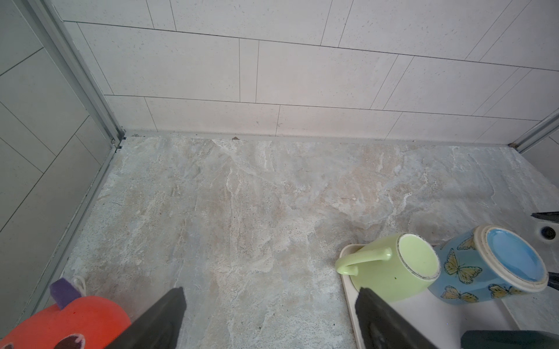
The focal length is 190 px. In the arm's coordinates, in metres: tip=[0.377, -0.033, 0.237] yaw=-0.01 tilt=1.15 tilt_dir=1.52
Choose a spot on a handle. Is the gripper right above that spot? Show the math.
Handle: at (346, 268)
Spot straight below the gripper: (250, 336)
Offset right in the picture ≈ 0.147 m
Offset up in the picture ≈ 0.080 m
Picture right, in the arm's axes = (cos(yaw), sin(yaw)) = (cos(-0.01), sin(-0.01)) = (1.000, -0.010)
Picture up, in the arm's axes = (-sin(yaw), cos(yaw)) = (0.010, 1.000)
Move = offset right × picture right + offset up × picture up = 0.147 × (1.000, -0.010) + 0.080 × (0.010, 1.000) = (0.148, 0.079) m
Target = tip + move = (0.377, -0.033) + (0.148, 0.079) = (0.525, 0.046) m
Length of the move = √(0.148² + 0.079²) = 0.168 m
Lined up (within 0.02 m)? 0.168 ≥ 0.02, so no
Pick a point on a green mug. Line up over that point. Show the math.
Green mug: at (394, 265)
Spot straight below the gripper: (250, 336)
Offset right in the picture ≈ 0.177 m
Offset up in the picture ≈ 0.062 m
Picture right, in the arm's axes = (cos(yaw), sin(yaw)) = (cos(-0.01), sin(-0.01)) = (1.000, -0.010)
Picture up, in the arm's axes = (-sin(yaw), cos(yaw)) = (0.010, 1.000)
Move = offset right × picture right + offset up × picture up = 0.177 × (1.000, -0.010) + 0.062 × (0.010, 1.000) = (0.178, 0.060) m
Target = tip + move = (0.377, -0.033) + (0.178, 0.060) = (0.555, 0.027) m
Length of the move = √(0.178² + 0.060²) = 0.188 m
Already lined up (within 0.02 m)? 0.188 ≥ 0.02, so no
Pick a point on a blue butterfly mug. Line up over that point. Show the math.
Blue butterfly mug: at (493, 267)
Spot straight below the gripper: (250, 336)
Offset right in the picture ≈ 0.300 m
Offset up in the picture ≈ 0.060 m
Picture right, in the arm's axes = (cos(yaw), sin(yaw)) = (cos(-0.01), sin(-0.01)) = (1.000, -0.010)
Picture up, in the arm's axes = (-sin(yaw), cos(yaw)) = (0.010, 1.000)
Move = offset right × picture right + offset up × picture up = 0.300 × (1.000, -0.010) + 0.060 × (0.010, 1.000) = (0.301, 0.057) m
Target = tip + move = (0.377, -0.033) + (0.301, 0.057) = (0.678, 0.024) m
Length of the move = √(0.301² + 0.057²) = 0.306 m
Already lined up (within 0.02 m)? 0.306 ≥ 0.02, so no
